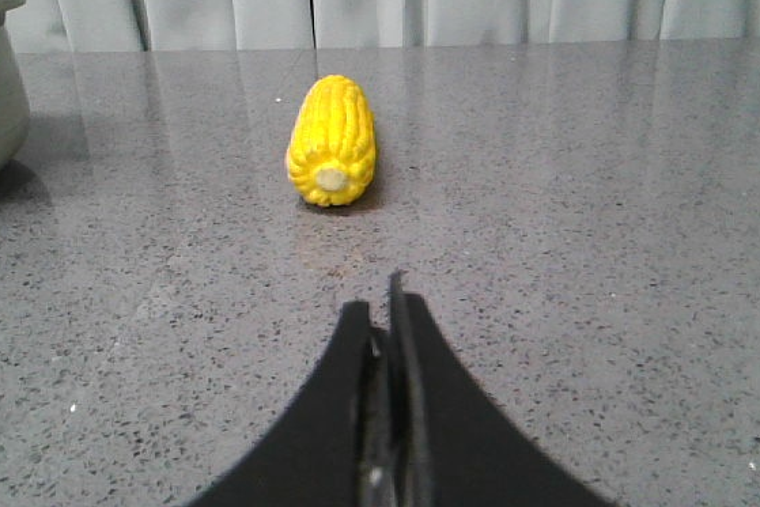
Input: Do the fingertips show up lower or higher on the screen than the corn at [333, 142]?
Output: The fingertips are lower in the photo.
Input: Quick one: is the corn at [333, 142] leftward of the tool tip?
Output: Yes.
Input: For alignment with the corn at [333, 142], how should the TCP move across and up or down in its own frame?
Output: Go 2.6 cm to the left and 4.6 cm down.
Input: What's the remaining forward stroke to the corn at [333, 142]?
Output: I'd say 25.2 cm.
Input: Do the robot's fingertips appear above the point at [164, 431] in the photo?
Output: Yes.
